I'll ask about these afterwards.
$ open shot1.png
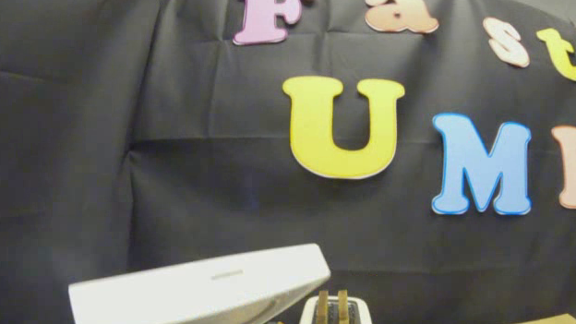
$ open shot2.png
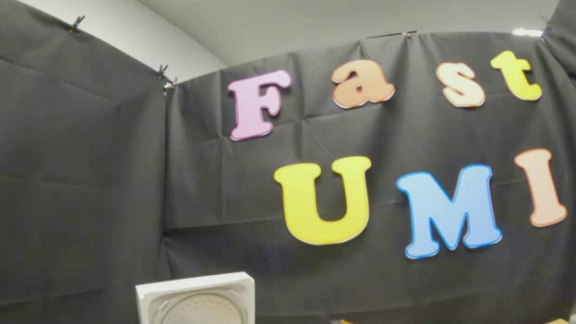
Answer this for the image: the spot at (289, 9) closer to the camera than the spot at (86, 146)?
no
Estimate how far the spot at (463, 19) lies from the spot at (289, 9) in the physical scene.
about 171.9 cm
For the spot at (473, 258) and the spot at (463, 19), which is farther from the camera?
the spot at (463, 19)
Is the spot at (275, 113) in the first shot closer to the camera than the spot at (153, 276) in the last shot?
yes
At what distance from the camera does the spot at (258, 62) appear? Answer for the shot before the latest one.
about 94.7 cm
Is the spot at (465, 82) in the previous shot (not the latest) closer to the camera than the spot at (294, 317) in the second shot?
yes
